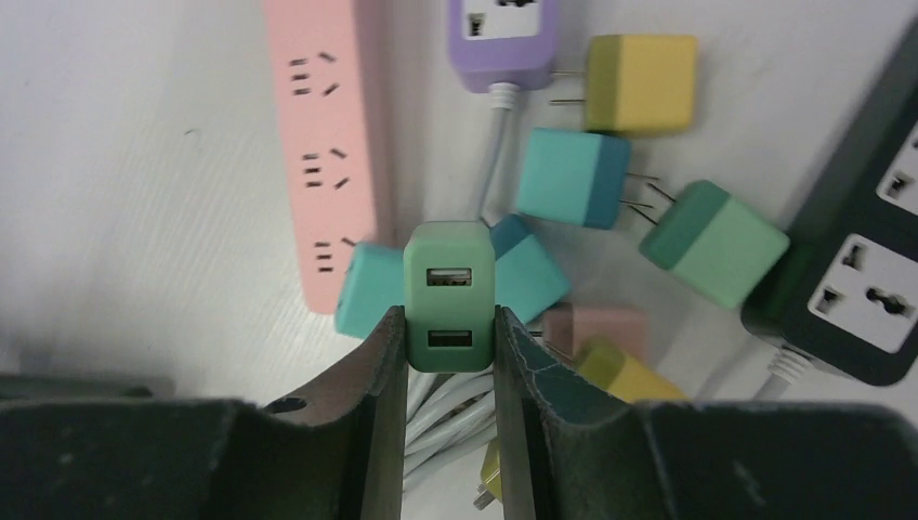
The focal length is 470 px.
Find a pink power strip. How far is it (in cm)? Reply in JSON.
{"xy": [323, 31], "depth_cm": 20.6}
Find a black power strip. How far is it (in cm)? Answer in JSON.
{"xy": [833, 302], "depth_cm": 17.9}
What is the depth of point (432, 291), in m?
0.130
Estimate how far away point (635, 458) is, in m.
0.039
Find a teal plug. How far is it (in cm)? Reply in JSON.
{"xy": [450, 249], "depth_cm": 12.8}
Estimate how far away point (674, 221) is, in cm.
20.3
